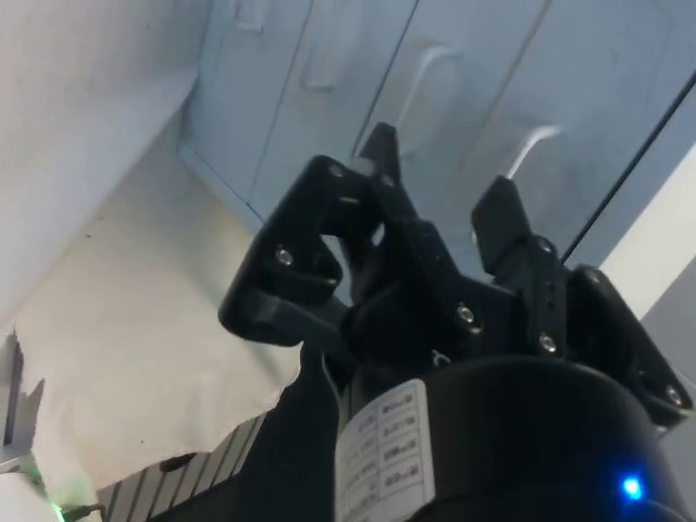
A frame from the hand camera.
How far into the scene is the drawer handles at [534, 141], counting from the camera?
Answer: 13.2 in.
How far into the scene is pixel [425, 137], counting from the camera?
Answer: 15.2 in.
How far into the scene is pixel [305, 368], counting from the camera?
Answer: 42.1 in.
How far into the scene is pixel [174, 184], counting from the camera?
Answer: 23.1 in.
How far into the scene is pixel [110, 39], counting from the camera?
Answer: 18.2 in.
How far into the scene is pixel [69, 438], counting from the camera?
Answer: 27.9 in.
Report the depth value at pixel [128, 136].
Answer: 20.0 in.
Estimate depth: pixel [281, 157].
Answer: 18.9 in.
